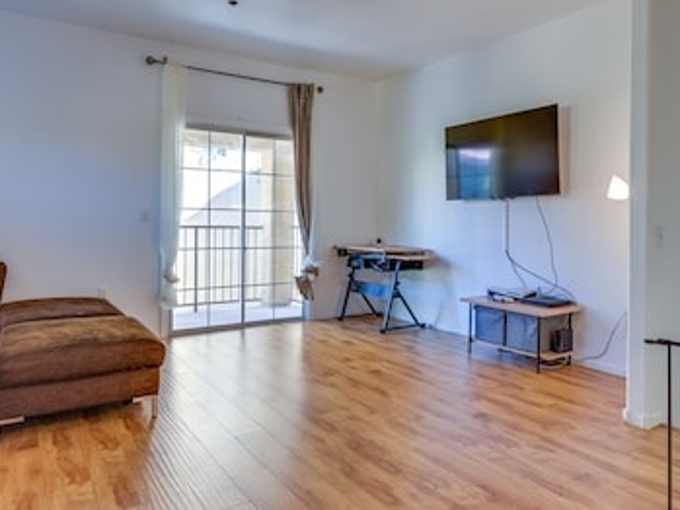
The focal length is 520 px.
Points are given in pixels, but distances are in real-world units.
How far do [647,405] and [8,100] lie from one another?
193 inches

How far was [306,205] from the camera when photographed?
554 cm

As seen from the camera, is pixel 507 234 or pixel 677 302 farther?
pixel 507 234

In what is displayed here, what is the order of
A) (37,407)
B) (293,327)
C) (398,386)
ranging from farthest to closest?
(293,327), (398,386), (37,407)

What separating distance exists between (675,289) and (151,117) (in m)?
4.24

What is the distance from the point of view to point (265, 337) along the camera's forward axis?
488cm

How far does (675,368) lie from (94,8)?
4640mm

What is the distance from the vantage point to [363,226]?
6136mm

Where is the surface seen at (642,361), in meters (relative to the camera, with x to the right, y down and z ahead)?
(1.60, 0.56, 2.83)

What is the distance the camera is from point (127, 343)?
9.32 ft

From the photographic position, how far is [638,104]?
2.75 m

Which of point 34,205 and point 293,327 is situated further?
point 293,327

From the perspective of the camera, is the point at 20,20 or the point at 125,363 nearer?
the point at 125,363

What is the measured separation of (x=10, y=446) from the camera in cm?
256

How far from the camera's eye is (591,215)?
158 inches

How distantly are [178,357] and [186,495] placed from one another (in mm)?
2182

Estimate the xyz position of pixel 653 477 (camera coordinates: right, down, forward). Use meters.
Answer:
(1.34, 0.94, 2.30)

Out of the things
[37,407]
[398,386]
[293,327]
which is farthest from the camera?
[293,327]

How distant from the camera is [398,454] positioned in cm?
250

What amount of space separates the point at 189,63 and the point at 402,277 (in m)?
3.11

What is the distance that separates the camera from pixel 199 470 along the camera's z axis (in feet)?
7.64

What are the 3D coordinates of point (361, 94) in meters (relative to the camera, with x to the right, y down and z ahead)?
(0.25, -1.91, 6.02)

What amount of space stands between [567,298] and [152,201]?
3.67 meters
